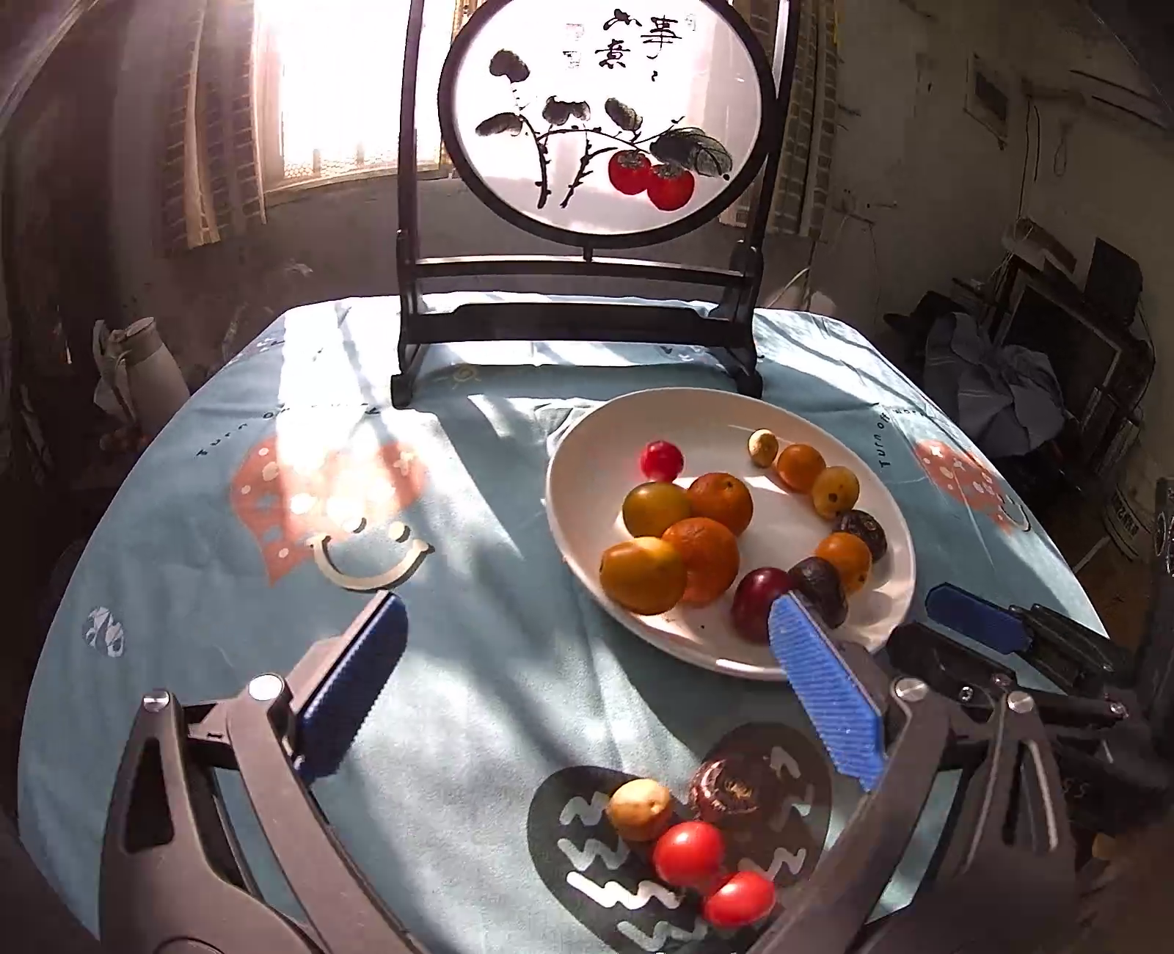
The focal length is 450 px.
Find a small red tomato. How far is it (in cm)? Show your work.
Pixel: (662, 459)
Endpoints: (640, 458), (684, 463)
Apparent size = sqrt((684 - 640)^2 + (463 - 458)^2) = 44 px
Physical size: about 3.1 cm
Depth = focal length * physical size / apparent size = 450 * 3.1 / 44 = 31.7 cm
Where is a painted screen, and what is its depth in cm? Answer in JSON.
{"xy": [608, 118], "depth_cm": 31.0}
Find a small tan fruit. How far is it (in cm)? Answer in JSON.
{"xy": [640, 809], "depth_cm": 14.2}
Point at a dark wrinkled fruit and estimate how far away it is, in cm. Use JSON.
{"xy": [726, 789], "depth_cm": 15.0}
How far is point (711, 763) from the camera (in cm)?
16.5
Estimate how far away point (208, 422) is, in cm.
30.7
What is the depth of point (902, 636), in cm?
12.5
